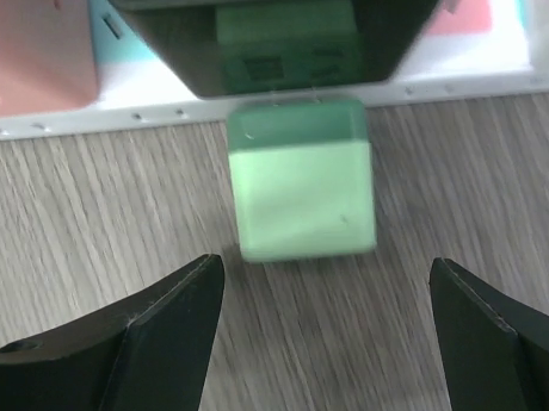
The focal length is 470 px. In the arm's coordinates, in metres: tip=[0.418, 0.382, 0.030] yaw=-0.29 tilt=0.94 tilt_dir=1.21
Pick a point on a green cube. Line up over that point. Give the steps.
Green cube: pixel (302, 180)
Going straight down, the gripper lands at: (321, 268)
Gap right in the picture ≈ -0.008 m
Gap up in the picture ≈ 0.027 m
Picture right, in the arm's axes = (cos(yaw), sin(yaw)) = (cos(-0.29), sin(-0.29)) = (0.958, -0.286)
Picture up, in the arm's axes = (-sin(yaw), cos(yaw)) = (0.286, 0.958)
Move = gap right × picture right + gap up × picture up = -0.008 × (0.958, -0.286) + 0.027 × (0.286, 0.958) = (0.000, 0.028) m
Goal = tip + move = (0.418, 0.382) + (0.000, 0.028) = (0.418, 0.410) m
Distance to move = √(0.000² + 0.028²) = 0.028 m
Lined up already (within 0.02 m)? 0.028 ≥ 0.02, so no
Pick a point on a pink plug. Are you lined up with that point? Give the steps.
Pink plug: pixel (14, 12)
Going straight down, the gripper lands at: (321, 268)
Gap right in the picture ≈ -0.067 m
Gap up in the picture ≈ 0.054 m
Picture right, in the arm's axes = (cos(yaw), sin(yaw)) = (cos(-0.29), sin(-0.29)) = (0.958, -0.286)
Picture up, in the arm's axes = (-sin(yaw), cos(yaw)) = (0.286, 0.958)
Move = gap right × picture right + gap up × picture up = -0.067 × (0.958, -0.286) + 0.054 × (0.286, 0.958) = (-0.049, 0.071) m
Goal = tip + move = (0.418, 0.382) + (-0.049, 0.071) = (0.369, 0.453) m
Distance to move = √((-0.049)² + 0.071²) = 0.086 m
Lined up (within 0.02 m)? 0.086 ≥ 0.02, so no
